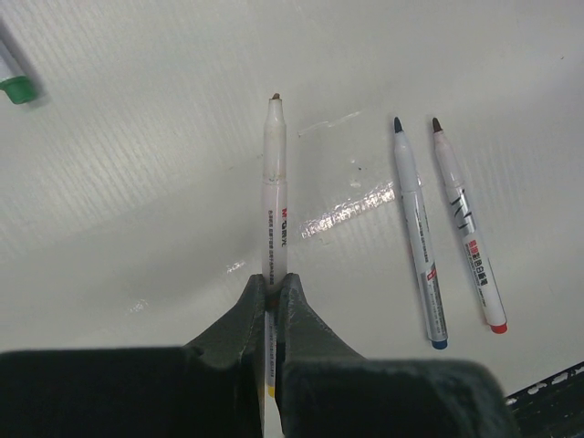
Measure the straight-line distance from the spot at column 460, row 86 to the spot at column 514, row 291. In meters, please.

0.127 meters

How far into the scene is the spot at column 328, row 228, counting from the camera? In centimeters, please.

18.0 centimeters

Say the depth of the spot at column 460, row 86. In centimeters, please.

16.9 centimeters

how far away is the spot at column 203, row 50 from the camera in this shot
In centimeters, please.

14.7 centimeters

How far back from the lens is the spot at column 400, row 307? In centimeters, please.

20.2 centimeters

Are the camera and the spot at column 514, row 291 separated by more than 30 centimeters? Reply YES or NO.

NO

